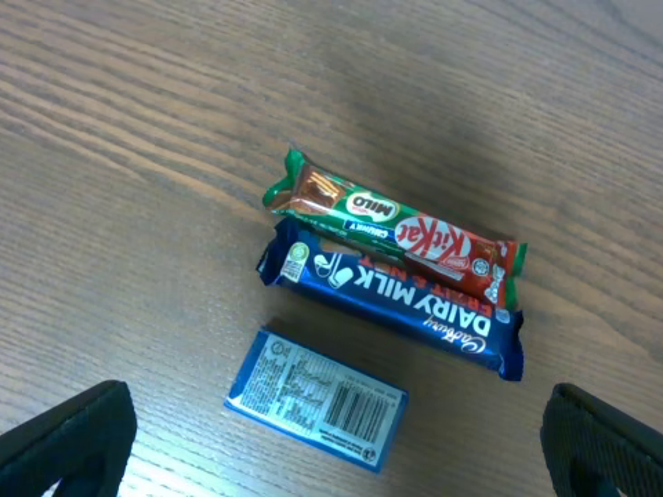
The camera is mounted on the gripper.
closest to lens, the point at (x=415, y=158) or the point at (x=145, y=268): point at (x=145, y=268)
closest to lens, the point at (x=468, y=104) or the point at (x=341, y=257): point at (x=341, y=257)
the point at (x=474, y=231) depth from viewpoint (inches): 10.1
